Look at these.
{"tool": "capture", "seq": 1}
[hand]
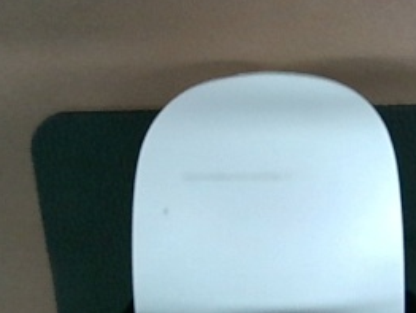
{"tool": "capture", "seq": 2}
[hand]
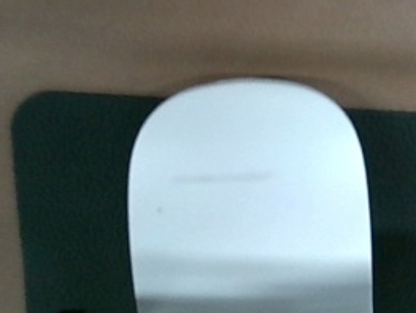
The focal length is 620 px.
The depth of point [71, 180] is 6.8 inches.
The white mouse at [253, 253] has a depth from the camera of 6.2 inches.
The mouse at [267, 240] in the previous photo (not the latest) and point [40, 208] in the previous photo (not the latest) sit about 2.9 inches from each other.
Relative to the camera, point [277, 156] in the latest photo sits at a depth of 5.9 inches.
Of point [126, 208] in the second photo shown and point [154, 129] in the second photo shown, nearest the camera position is point [154, 129] in the second photo shown.
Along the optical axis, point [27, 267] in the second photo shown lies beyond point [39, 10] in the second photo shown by 1.2 inches.
